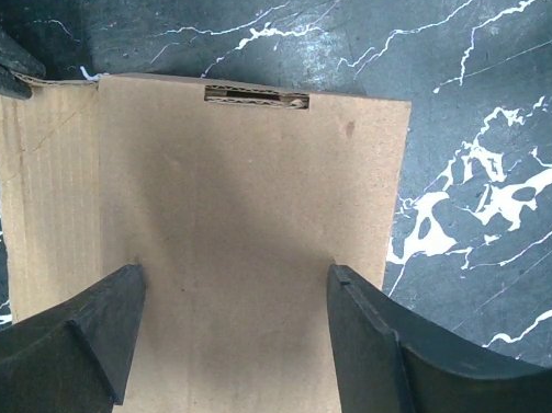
Input: I need to know which is nearer the camera, point (x=102, y=406) or point (x=112, y=153).
Output: point (x=102, y=406)
Input: From the camera's point of view, is point (x=301, y=102) or point (x=78, y=202) farther away?
Output: point (x=78, y=202)
Input: Compute the norm of the vector from point (x=112, y=153) to point (x=134, y=18). In mm, please. Digits only.
Output: 68
Input: Which has the larger depth value, point (x=214, y=323) or point (x=134, y=18)?
Output: point (x=134, y=18)
Input: How far is point (x=306, y=380) from me, looking through this camera? In mm, please. Digits only.
Output: 161
